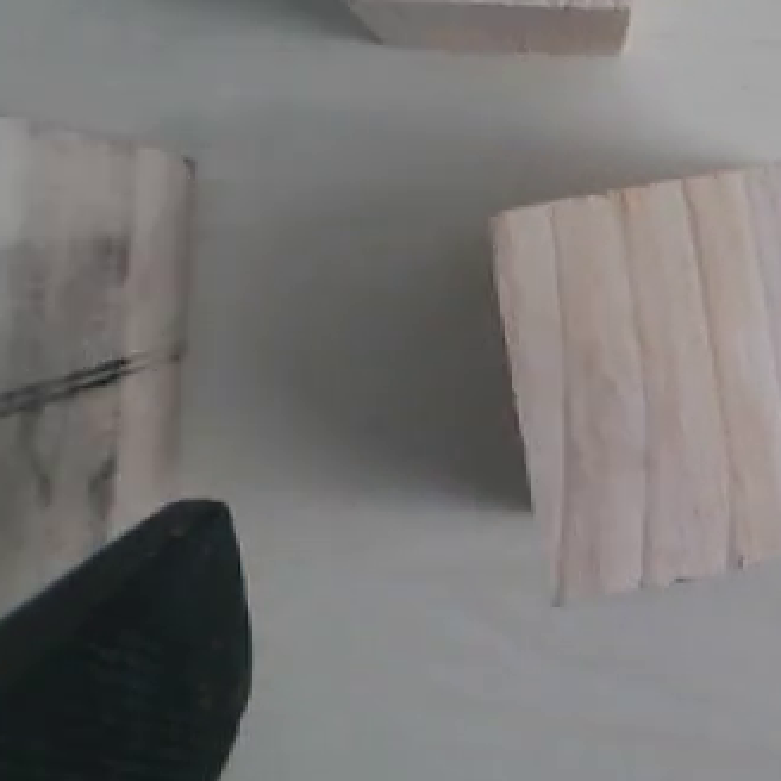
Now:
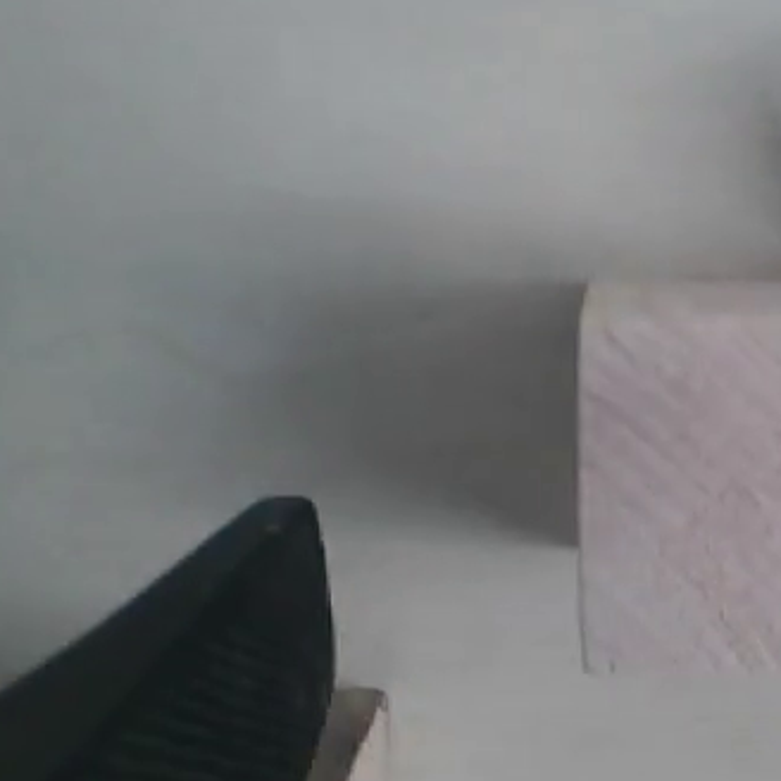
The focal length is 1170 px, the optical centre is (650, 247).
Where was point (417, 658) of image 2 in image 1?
[232, 132]
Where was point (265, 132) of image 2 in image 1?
out of view
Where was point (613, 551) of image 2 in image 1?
out of view
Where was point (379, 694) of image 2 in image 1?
[193, 150]
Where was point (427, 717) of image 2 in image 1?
[237, 186]
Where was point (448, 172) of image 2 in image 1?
out of view
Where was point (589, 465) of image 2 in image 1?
out of view
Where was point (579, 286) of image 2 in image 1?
out of view
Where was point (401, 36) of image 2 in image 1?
out of view
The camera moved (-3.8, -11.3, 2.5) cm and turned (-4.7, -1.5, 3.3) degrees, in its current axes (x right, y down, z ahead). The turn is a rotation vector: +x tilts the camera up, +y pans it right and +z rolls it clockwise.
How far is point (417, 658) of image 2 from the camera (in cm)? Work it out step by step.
Match in image 1: (232, 132)
Lens distortion: small
Corrected for the turn = (232, 132) rotated by (4.7, 1.5, -3.3) degrees = (253, 59)
Parallax in y = 59 − 658 = -599 px
Pixels from centre = 59 − 247 = -188 px
Depth = (focal length × move down − pixels from centre × move ahead) / parallax = (1170 × (-11.3) − (-188) × 2.5) / (-599) = (-13221 − (-470)) / (-599) = -12751 / (-599) = 21.3 cm
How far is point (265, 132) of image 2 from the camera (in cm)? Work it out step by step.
Match in image 1: out of view, so can't triangulate
Depth by eye ≈ 20.8 cm
